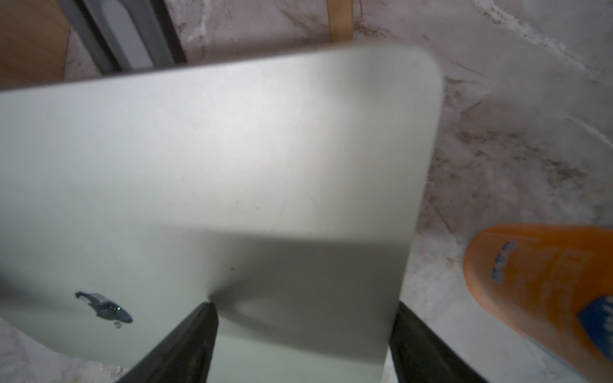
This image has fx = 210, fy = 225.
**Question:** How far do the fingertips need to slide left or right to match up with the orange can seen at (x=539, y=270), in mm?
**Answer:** 110 millimetres right.

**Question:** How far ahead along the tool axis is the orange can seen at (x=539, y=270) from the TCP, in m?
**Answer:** 0.012 metres.

